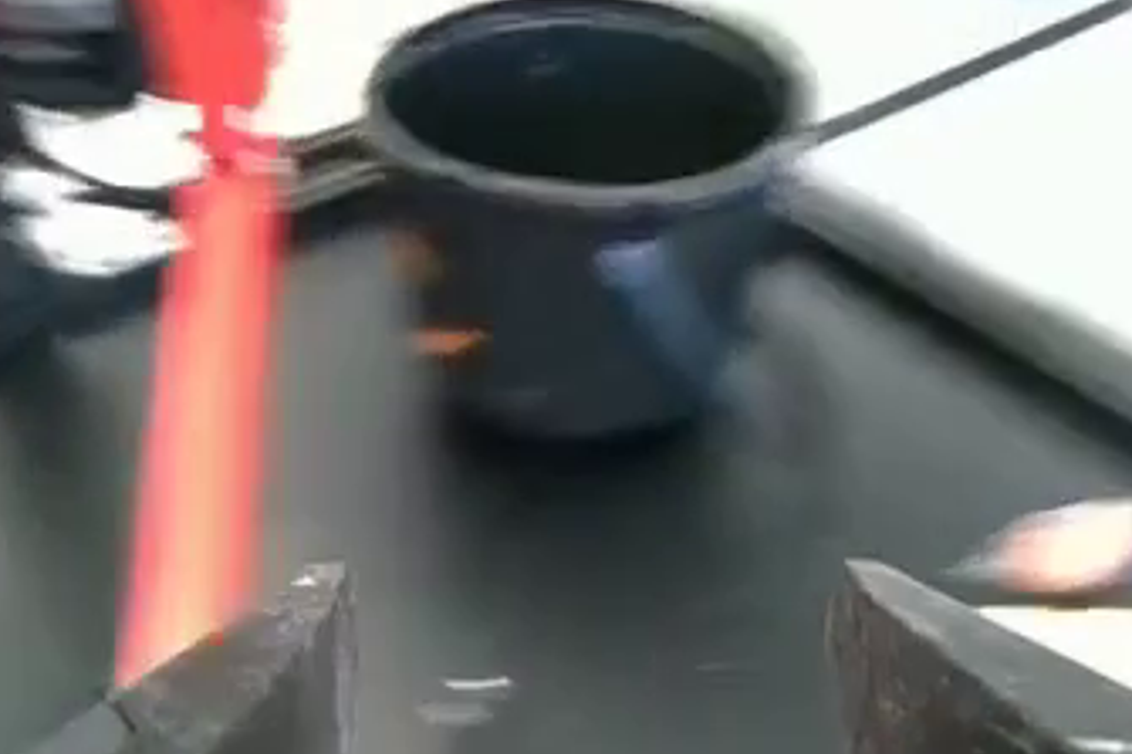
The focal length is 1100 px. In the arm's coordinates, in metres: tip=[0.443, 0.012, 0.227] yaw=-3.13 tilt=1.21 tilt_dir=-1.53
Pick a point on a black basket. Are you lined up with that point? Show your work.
Black basket: pixel (589, 157)
Where the gripper would land if lowered straight down: below the image
Offset right in the image: about 0.022 m
Offset up in the image: about 0.390 m
Image right, in the arm's axes = (cos(yaw), sin(yaw)) = (cos(-3.13), sin(-3.13)) = (-1.000, -0.012)
Image up, in the arm's axes = (-sin(yaw), cos(yaw)) = (0.012, -1.000)
Move = offset right * image right + offset up * image up = 0.022 * (-1.000, -0.012) + 0.390 * (0.012, -1.000) = (-0.017, -0.390) m
Target = tip + move = (0.443, 0.012) + (-0.017, -0.390) = (0.426, -0.378) m
Distance to move = sqrt((-0.017)^2 + (-0.390)^2) = 0.390 m
Lined up (within 0.02 m)? 0.390 >= 0.02, so no
